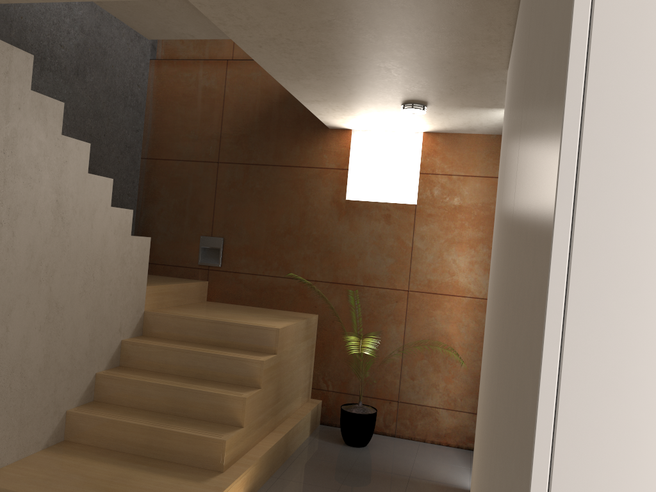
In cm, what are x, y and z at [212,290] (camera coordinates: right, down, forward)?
(-104, 40, 511)

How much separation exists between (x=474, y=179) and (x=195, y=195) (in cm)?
246

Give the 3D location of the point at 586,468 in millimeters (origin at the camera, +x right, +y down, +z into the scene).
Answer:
(293, 252, 643)

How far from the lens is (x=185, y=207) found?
5202mm

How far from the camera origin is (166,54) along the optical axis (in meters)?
5.40

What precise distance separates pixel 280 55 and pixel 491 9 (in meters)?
1.21

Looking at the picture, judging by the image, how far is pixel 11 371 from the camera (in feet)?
9.80

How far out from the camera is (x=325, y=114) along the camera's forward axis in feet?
14.3

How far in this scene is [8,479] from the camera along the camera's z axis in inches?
112

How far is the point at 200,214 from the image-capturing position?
5.16 m

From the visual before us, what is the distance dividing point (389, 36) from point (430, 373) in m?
2.85

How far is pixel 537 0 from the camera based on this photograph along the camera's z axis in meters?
1.23

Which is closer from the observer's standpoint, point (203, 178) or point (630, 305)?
point (630, 305)

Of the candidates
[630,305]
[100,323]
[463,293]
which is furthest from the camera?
[463,293]

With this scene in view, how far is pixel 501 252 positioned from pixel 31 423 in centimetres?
274

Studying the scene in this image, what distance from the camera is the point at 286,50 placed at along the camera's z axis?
2996 mm

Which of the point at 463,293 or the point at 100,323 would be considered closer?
the point at 100,323

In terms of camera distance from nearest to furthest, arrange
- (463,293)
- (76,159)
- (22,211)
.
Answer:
(22,211) < (76,159) < (463,293)

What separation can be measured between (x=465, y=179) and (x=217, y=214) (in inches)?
86.1

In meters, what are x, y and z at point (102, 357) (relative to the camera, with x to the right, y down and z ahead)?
(-1.48, 0.73, 3.72)

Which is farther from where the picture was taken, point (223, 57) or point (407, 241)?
point (223, 57)

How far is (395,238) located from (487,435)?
3.05 meters

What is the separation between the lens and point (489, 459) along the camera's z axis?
4.90ft
